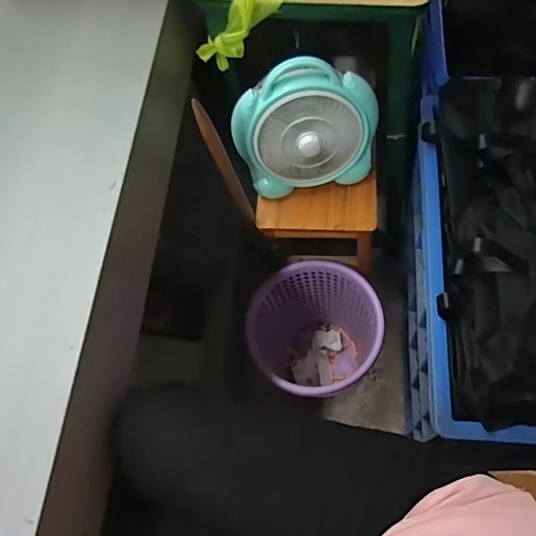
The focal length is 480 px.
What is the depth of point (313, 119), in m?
0.770
